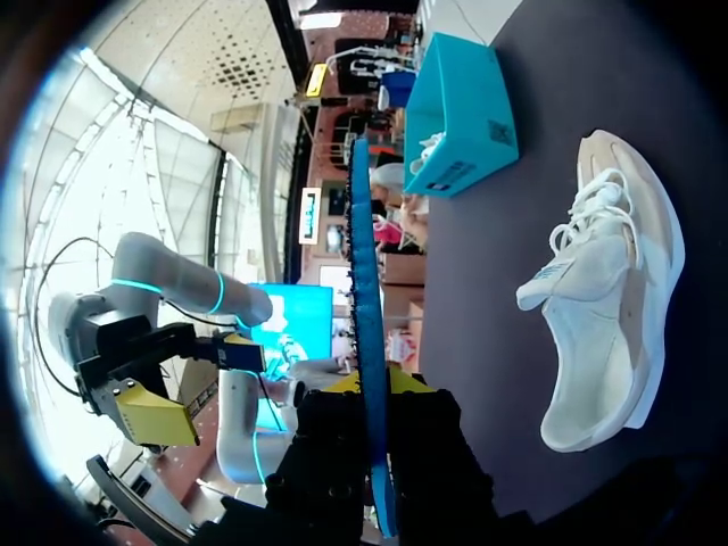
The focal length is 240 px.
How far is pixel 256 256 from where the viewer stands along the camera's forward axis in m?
5.70

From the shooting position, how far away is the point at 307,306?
151.9 cm

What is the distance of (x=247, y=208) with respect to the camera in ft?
17.60

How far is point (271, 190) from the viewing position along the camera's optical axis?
5452mm

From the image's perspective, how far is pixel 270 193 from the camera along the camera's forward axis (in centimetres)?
545.7

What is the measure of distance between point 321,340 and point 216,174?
5.72 metres

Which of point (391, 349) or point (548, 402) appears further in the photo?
point (391, 349)

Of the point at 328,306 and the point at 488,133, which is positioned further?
the point at 328,306

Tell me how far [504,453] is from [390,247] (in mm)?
3096

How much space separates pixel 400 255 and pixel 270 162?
4592 millimetres

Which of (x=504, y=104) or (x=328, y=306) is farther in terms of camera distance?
(x=328, y=306)

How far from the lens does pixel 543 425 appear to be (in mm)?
130

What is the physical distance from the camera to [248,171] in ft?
16.64

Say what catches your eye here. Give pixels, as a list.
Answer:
- shoe (609, 296)
- insole (364, 286)

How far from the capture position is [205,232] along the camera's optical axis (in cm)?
453.1

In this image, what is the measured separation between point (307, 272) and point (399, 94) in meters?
5.25

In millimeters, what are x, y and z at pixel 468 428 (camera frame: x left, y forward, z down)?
(-210, 464, 353)

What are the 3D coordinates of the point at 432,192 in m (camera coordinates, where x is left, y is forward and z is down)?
(-0.149, 0.635, -0.246)
